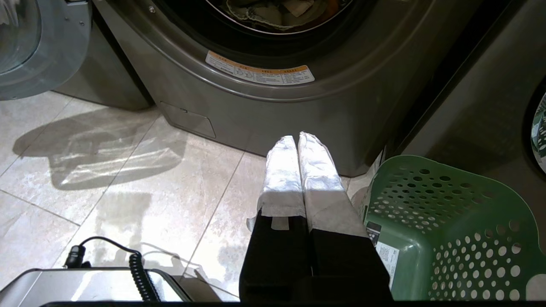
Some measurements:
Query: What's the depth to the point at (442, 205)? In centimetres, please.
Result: Approximately 60 centimetres.
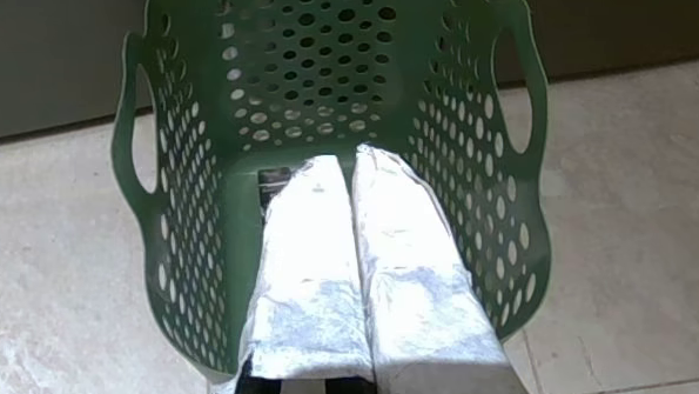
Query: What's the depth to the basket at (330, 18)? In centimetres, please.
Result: Approximately 73 centimetres.
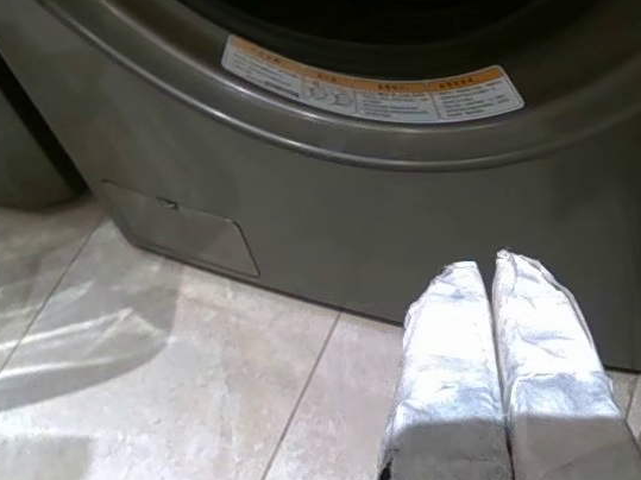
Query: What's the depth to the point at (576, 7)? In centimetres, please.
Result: Approximately 47 centimetres.
